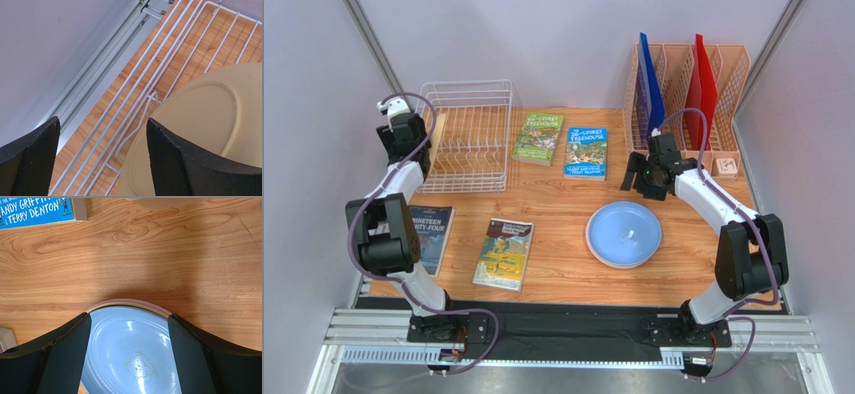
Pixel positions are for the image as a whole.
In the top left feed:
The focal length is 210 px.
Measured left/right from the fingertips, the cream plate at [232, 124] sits 7.3 cm right.
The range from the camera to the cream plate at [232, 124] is 11.5 cm.
